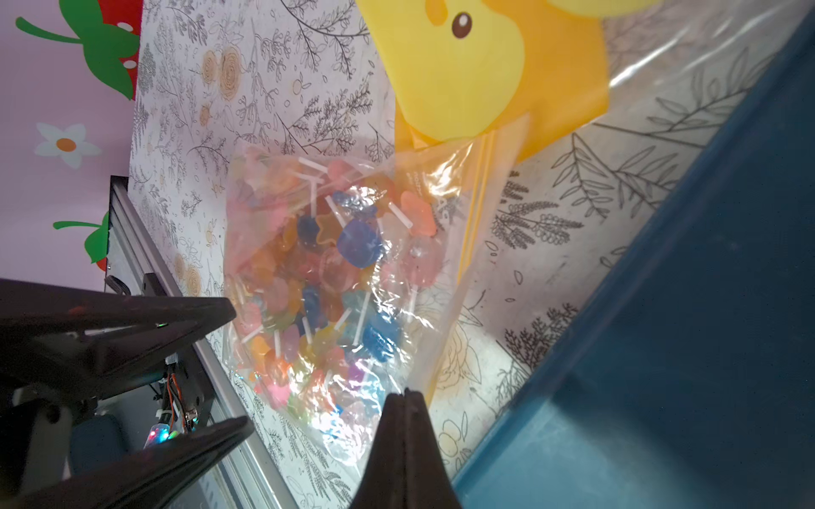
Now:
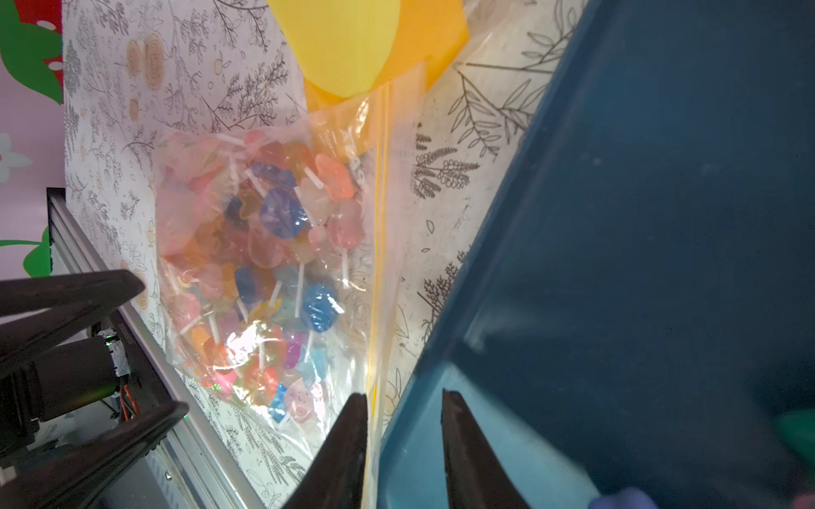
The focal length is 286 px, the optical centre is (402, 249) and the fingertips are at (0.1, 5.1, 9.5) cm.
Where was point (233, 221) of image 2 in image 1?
[306, 243]
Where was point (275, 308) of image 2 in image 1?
[340, 331]
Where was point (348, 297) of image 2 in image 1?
[416, 331]
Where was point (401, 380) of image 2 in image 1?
[467, 424]
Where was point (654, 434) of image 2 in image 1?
out of view
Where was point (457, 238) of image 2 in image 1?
[549, 294]
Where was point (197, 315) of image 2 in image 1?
[259, 325]
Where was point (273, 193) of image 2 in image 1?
[353, 223]
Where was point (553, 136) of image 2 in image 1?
[681, 211]
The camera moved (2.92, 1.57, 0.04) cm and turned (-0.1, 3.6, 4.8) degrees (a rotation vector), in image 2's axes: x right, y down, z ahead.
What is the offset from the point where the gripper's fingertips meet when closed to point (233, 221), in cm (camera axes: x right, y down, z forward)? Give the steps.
Same point in image 1: (306, 243)
Lens distortion: small
With the camera's turn undone = (306, 243) rotated by (0.1, -3.6, -4.8) degrees = (285, 251)
Disparity in x = 285 - 233 = 52 px
Pixels from centre = 285 - 402 = -117 px
Depth = (focal length * move right - pixels from centre * move ahead) / disparity = (286 * 2.92 - (-117) * 0.04) / 52 = (835.12 - (-4.68)) / 52 = 839.8 / 52 = 16.1 cm
Right of the camera = (x - centre x) * depth / focal length = (233 - 402) * 16.1 / 286 = -9.5 cm
Down from the camera = (y - centre y) * depth / focal length = (221 - 249) * 16.1 / 286 = -1.6 cm
Offset = (right, down, depth) - fingertips = (-9.5, -1.6, 16.1) - (0.1, 5.1, 9.5) = (-9.6, -6.7, 6.6) cm
Between the fingers? no
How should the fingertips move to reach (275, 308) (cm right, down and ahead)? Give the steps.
Same point in image 1: (340, 331)
Lens distortion: small
With the camera's turn undone = (340, 331) rotated by (0.1, -3.6, -4.8) degrees = (328, 337)
Disparity in x = 328 - 275 = 53 px
Pixels from centre = 328 - 402 = -74 px
Depth = (focal length * move right - pixels from centre * move ahead) / disparity = (286 * 2.92 - (-74) * 0.04) / 53 = (835.12 - (-2.96)) / 53 = 838.08 / 53 = 15.8 cm
Right of the camera: about -7.0 cm
Down from the camera: about 3.0 cm
Offset = (right, down, depth) - fingertips = (-7.0, 3.0, 15.8) - (0.1, 5.1, 9.5) = (-7.1, -2.1, 6.3) cm
Between the fingers? no
